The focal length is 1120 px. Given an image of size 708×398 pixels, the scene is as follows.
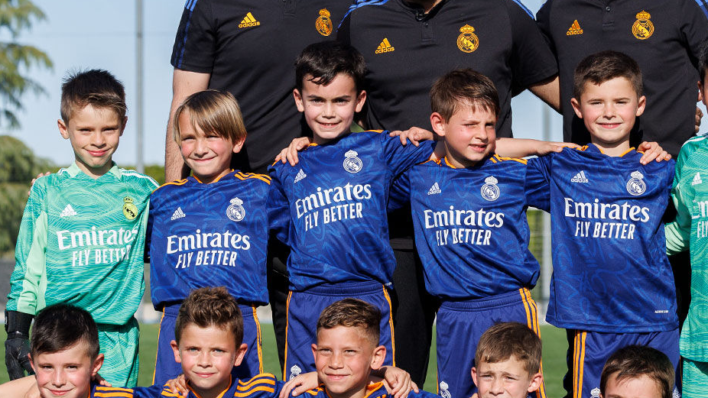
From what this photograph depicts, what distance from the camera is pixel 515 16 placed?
420 centimetres

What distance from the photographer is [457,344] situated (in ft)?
12.2

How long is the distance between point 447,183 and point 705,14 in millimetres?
1199

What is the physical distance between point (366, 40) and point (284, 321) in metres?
1.10

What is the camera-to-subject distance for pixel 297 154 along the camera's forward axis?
391 centimetres

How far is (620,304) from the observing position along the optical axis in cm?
361

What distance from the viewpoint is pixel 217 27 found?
4.45m

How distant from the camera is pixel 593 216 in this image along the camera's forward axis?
3647 millimetres

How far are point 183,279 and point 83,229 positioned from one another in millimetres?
416

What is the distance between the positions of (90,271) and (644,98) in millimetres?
2034

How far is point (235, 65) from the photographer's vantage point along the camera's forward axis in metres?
4.44

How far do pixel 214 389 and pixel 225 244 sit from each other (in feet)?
1.78

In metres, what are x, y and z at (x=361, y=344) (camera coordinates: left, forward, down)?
(-0.02, 3.48, 0.45)

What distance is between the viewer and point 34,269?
13.0ft

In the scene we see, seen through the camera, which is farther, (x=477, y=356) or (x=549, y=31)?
(x=549, y=31)

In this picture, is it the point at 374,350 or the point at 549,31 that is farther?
the point at 549,31

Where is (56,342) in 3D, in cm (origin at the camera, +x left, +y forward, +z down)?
(93, 350, 45)

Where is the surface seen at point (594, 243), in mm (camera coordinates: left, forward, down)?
(-789, 3638, 146)

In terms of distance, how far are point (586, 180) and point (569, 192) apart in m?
0.07

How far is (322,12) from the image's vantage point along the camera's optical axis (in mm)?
4453

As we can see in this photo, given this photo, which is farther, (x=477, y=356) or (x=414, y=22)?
(x=414, y=22)
